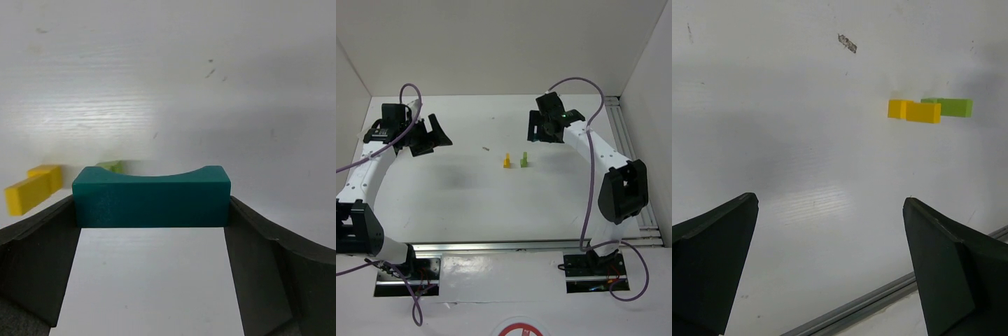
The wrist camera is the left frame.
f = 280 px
Measured along its longest side, the teal arch at pixel <151, 203> is about 7 centimeters.
The physical width of the yellow pillar at pixel <31, 190> comes out to 3 centimeters.
The distance separating the yellow pillar at pixel <31, 190> and the teal arch at pixel <151, 203> is roughly 16 centimeters.
